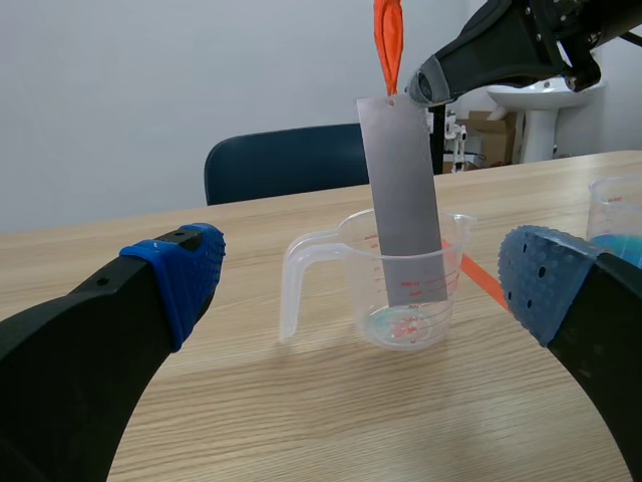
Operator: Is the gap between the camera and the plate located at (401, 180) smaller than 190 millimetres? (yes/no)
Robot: No
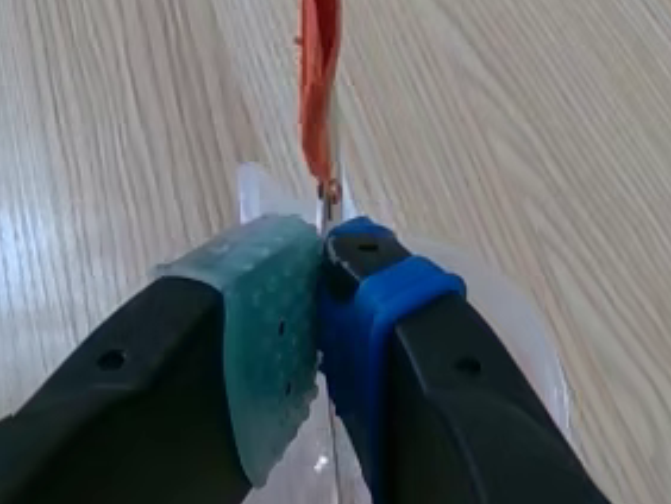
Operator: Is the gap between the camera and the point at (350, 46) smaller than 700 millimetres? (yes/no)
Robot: Yes
